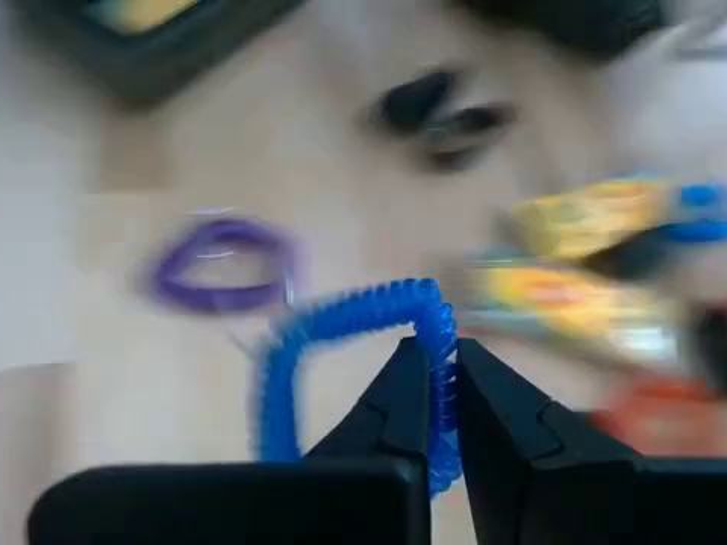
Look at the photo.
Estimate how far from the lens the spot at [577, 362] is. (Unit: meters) 0.22
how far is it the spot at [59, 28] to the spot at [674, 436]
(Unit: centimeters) 31
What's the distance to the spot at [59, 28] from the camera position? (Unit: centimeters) 19
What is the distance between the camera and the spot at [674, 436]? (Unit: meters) 0.22
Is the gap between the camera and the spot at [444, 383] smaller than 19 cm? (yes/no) yes
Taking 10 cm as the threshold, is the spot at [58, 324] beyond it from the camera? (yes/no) yes
